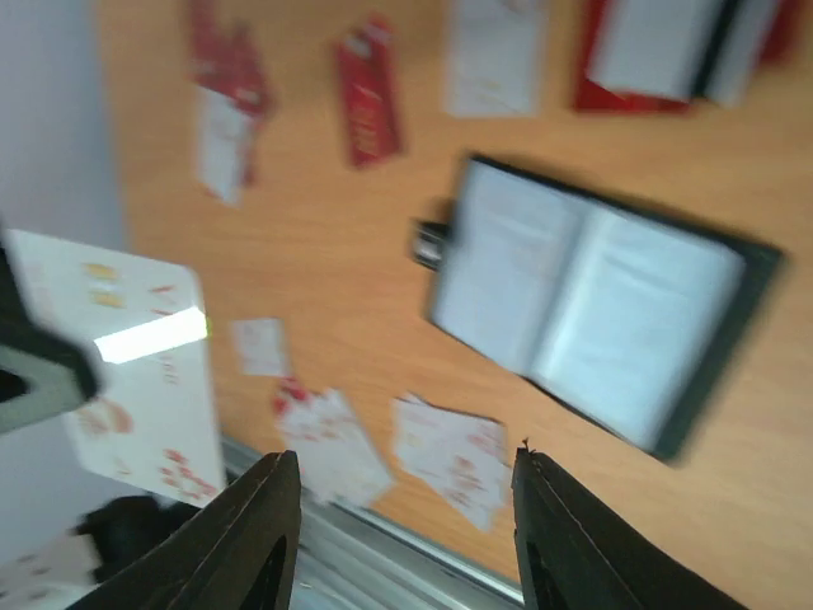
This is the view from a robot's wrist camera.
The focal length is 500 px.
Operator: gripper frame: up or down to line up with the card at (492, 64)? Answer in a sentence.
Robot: For pointing at the card at (492, 64), the required vertical shift in the end effector's frame is up.
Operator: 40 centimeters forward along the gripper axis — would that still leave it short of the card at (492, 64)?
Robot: no
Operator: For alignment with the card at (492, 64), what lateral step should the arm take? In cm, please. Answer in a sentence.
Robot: The left-right offset of the card at (492, 64) with respect to the end effector is 4.3 centimeters to the right.
